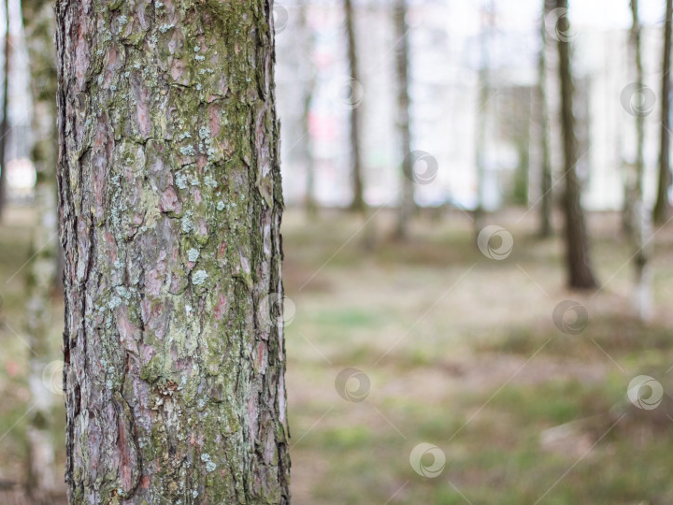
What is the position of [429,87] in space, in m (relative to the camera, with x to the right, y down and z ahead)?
(4.24, -7.51, 30.41)

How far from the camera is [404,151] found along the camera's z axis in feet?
59.0

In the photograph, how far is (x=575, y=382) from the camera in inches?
274

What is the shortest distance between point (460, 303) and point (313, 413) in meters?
5.52

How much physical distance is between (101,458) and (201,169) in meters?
0.71

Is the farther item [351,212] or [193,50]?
[351,212]

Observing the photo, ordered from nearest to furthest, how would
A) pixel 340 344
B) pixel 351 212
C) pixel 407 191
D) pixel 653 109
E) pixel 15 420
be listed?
1. pixel 15 420
2. pixel 340 344
3. pixel 653 109
4. pixel 407 191
5. pixel 351 212

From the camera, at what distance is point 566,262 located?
466 inches

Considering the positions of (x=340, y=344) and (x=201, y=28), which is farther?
(x=340, y=344)

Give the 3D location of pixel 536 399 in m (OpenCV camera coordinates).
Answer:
(1.99, 1.47, 6.67)

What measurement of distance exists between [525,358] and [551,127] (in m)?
9.13

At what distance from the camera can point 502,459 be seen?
5.33 m

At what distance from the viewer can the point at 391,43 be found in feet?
73.3

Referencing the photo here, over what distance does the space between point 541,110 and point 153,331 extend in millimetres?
18917

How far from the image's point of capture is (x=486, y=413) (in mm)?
6516

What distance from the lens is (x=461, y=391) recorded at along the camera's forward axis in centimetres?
727

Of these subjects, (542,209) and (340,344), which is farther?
(542,209)

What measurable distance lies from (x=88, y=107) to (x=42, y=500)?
378 cm

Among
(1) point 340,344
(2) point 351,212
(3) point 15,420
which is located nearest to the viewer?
(3) point 15,420

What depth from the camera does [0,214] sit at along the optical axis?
19.6 metres

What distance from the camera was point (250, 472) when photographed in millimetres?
1580

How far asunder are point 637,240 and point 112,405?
408 inches

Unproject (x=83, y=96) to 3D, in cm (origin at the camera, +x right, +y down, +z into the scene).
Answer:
(-58, -36, 153)
